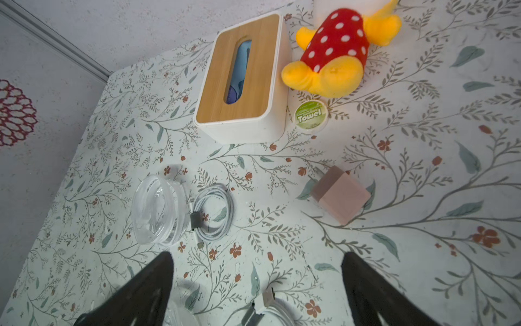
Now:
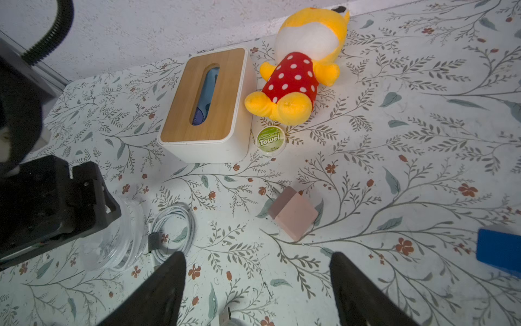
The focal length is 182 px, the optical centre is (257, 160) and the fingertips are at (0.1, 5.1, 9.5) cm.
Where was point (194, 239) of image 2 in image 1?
[233, 219]
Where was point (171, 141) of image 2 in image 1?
[206, 122]
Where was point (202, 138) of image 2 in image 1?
[238, 117]
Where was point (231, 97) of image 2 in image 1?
[267, 71]
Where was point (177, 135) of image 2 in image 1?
[212, 116]
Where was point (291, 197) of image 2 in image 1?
[338, 177]
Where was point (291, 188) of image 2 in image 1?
[337, 168]
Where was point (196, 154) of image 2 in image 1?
[231, 134]
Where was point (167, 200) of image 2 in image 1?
[205, 180]
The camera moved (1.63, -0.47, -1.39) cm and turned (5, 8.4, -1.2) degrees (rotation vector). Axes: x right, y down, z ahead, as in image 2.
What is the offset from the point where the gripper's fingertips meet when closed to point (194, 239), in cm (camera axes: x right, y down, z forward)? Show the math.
Match in image 1: (233, 219)
Lens distortion: small
Without the rotation = (233, 219) rotated by (-5, -8.4, 1.2) degrees = (202, 239)
Disparity in x = 202 - 194 = 8 px, too small to triangulate
Depth by eye ≈ 25.6 cm
Right of the camera ≈ -8.9 cm
Down from the camera ≈ 10.5 cm
From the fingertips = (right, down, depth) - fingertips = (-8.9, 10.5, 25.6) - (0.1, 5.1, 9.5) = (-9.0, 5.4, 16.1) cm
Between the fingers? no
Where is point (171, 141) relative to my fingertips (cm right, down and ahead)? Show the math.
Match in image 1: (206, 122)
Lens distortion: small
Without the rotation = (206, 122) rotated by (-5, -8.4, 1.2) degrees = (177, 135)
Disparity in x = 177 - 171 = 6 px, too small to triangulate
Depth by eye ≈ 26.0 cm
Right of the camera ≈ -12.4 cm
Down from the camera ≈ -2.4 cm
From the fingertips = (right, down, depth) - fingertips = (-12.4, -2.4, 26.0) - (0.1, 5.1, 9.5) = (-12.5, -7.5, 16.5) cm
Between the fingers? no
